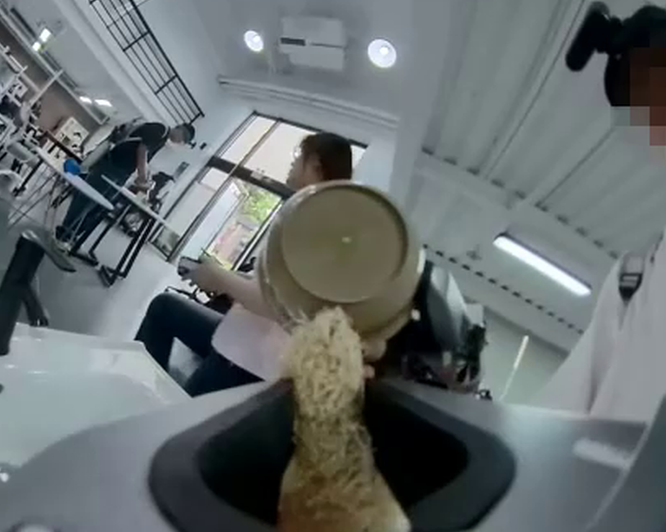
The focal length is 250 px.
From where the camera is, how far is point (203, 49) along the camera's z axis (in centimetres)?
454.1

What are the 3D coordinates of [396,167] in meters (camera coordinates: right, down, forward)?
(0.638, -0.970, 2.304)

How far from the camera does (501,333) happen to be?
356.6 centimetres

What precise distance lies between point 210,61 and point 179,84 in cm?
114.5

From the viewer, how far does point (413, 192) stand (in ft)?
9.311

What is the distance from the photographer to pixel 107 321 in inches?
49.00

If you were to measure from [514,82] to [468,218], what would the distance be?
1688 millimetres

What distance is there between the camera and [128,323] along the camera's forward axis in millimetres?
1454

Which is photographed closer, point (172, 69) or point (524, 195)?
point (524, 195)

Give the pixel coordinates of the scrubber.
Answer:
(326, 434)

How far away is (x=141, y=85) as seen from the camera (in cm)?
371.0

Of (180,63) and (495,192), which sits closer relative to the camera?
(495,192)

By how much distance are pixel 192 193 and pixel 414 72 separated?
18.217 ft

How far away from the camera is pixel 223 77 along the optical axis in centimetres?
535.5

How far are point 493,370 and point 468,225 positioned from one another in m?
2.439

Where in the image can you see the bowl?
[344, 252]

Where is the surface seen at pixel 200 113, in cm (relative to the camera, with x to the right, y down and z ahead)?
(-361.7, -418.4, 555.2)

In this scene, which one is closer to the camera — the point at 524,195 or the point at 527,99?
the point at 527,99

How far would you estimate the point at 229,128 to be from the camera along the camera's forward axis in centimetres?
551.1
